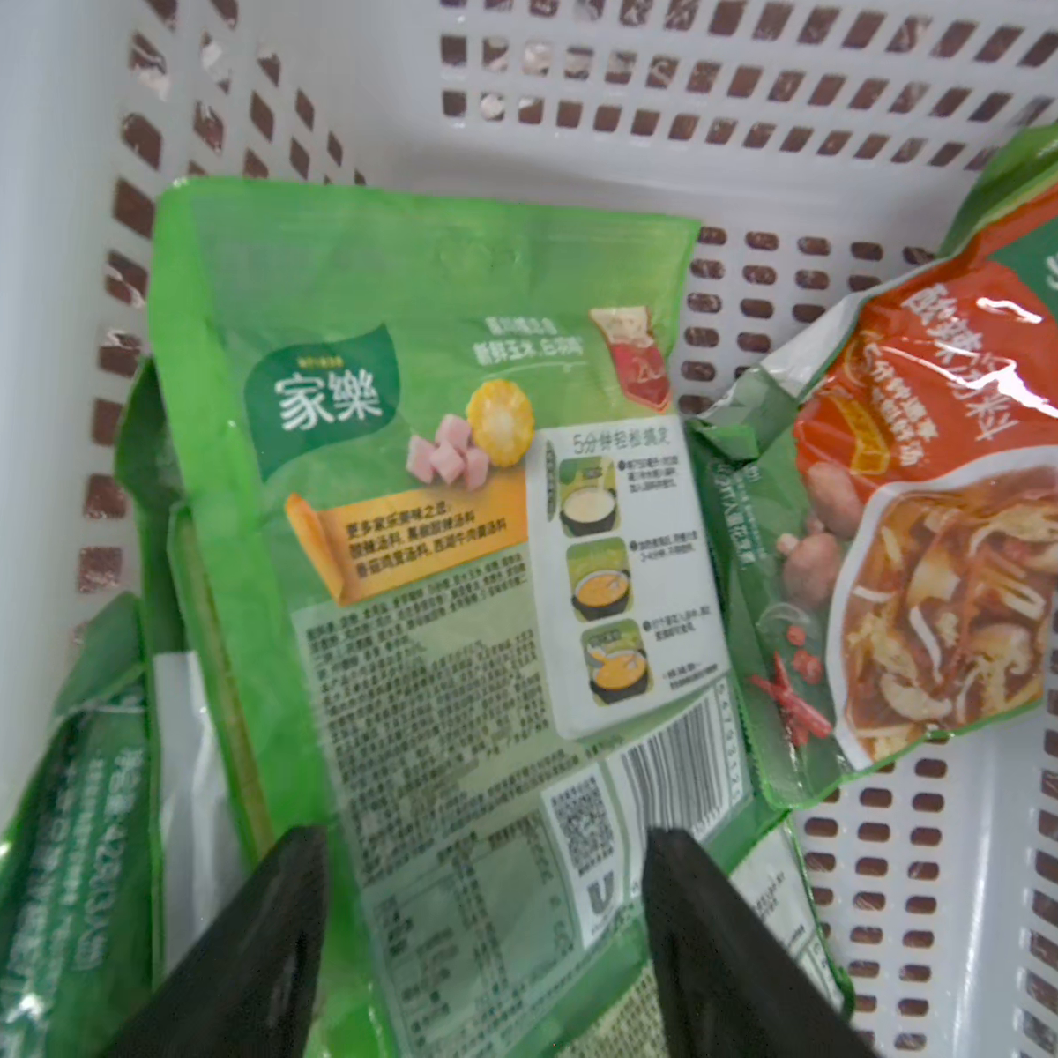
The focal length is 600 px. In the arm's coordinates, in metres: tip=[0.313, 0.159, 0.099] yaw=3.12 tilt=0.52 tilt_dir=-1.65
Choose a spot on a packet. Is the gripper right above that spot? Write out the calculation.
Packet: pixel (475, 699)
Spot straight below the gripper: (485, 858)
Gap right in the image ≈ -0.002 m
Gap up in the image ≈ 0.022 m
Image right, in the arm's axes = (cos(yaw), sin(yaw)) = (cos(3.12), sin(3.12)) = (-1.000, 0.022)
Image up, in the arm's axes = (-sin(yaw), cos(yaw)) = (-0.022, -1.000)
Move = gap right × image right + gap up × image up = -0.002 × (-1.000, 0.022) + 0.022 × (-0.022, -1.000) = (0.002, -0.022) m
Target = tip + move = (0.313, 0.159) + (0.002, -0.022) = (0.315, 0.137) m
Distance to move = √(0.002² + (-0.022)²) = 0.022 m
Lined up (within 0.02 m)? 0.022 ≥ 0.02, so no
